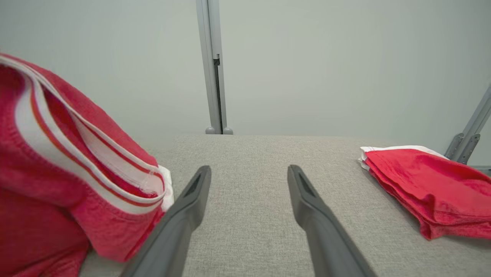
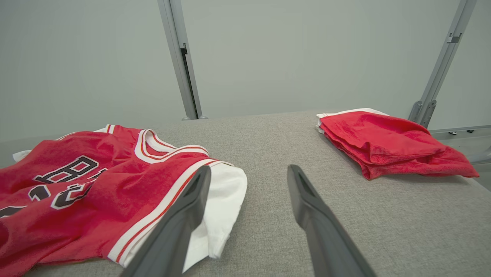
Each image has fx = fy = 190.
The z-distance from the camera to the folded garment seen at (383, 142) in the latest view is 25.1 centimeters.
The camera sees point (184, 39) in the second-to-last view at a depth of 63.8 centimeters.
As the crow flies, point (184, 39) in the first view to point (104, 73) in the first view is 34.3 centimeters.
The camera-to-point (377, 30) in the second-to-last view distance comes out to 58.7 centimeters.
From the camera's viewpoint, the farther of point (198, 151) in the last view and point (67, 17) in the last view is point (67, 17) in the last view.
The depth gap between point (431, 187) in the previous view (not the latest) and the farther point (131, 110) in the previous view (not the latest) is 55.7 centimeters.
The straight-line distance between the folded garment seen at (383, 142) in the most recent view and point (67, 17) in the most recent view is 93.6 centimeters.
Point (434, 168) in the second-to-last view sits 25.6 centimeters from the camera.
